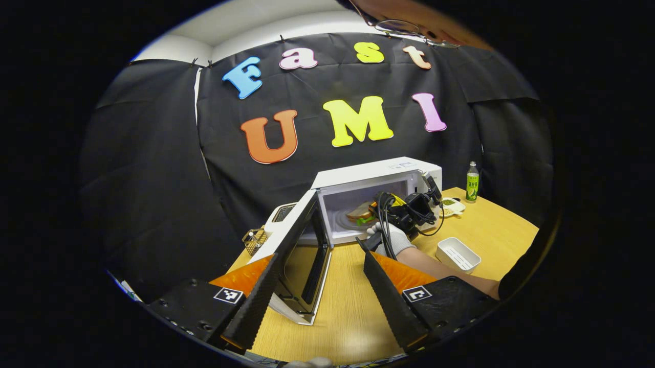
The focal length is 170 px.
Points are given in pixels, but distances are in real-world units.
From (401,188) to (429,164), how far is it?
13.0 centimetres

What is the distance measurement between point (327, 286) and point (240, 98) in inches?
40.84

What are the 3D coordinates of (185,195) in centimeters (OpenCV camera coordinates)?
(-68.8, 4.9, 58.1)

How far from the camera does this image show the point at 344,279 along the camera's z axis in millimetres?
360

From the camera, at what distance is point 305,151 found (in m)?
0.781

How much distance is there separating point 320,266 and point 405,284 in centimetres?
34.2

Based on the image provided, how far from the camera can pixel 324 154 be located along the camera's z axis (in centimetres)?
79.0

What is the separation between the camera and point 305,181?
0.806 meters

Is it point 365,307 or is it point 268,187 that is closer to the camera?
point 365,307

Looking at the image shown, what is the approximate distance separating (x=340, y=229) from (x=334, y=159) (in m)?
0.408

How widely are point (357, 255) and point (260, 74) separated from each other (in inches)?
43.46

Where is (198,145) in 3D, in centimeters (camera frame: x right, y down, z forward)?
(-69.4, -25.2, 66.3)

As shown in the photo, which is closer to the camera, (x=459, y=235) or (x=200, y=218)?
(x=459, y=235)

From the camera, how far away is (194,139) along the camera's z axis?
0.637m

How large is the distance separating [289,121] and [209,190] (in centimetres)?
59.9

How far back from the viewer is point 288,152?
2.542 feet

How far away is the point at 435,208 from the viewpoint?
419 mm

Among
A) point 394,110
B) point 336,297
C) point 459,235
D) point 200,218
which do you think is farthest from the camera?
point 394,110

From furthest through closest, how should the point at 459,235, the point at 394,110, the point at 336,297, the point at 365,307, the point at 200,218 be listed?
the point at 394,110
the point at 200,218
the point at 459,235
the point at 336,297
the point at 365,307

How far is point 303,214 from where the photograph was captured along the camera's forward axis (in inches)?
12.75

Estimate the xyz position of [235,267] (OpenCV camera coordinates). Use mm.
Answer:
(-319, 323, 448)

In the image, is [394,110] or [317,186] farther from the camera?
[394,110]

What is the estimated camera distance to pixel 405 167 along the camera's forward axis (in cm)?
45.9
